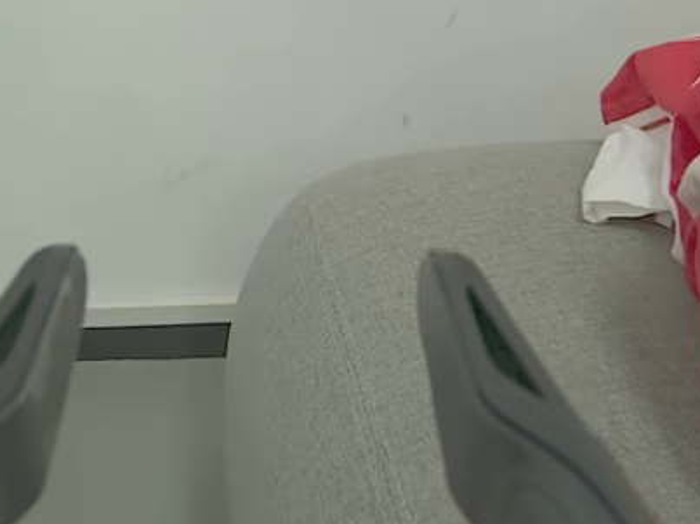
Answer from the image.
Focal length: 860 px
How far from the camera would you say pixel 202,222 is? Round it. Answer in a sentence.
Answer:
The estimated depth of pixel 202,222 from the camera is 30 in.
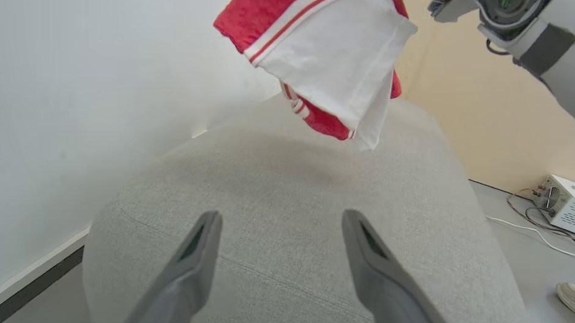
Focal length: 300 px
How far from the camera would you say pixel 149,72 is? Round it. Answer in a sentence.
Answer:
The estimated depth of pixel 149,72 from the camera is 26 in.
